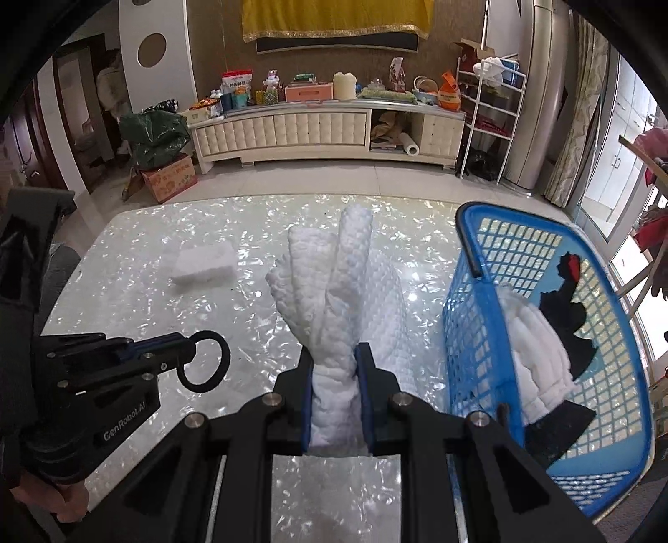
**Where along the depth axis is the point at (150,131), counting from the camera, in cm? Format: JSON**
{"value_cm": 109}

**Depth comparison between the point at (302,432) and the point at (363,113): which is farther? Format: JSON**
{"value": "point at (363,113)"}

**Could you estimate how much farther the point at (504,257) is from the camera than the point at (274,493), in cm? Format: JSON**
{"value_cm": 6}

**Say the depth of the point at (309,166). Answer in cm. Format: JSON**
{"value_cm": 144}

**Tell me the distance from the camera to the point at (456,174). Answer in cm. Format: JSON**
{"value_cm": 142}

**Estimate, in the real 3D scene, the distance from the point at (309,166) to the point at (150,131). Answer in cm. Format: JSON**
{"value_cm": 110}

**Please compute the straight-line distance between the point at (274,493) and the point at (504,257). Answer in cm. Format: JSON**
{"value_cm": 32}

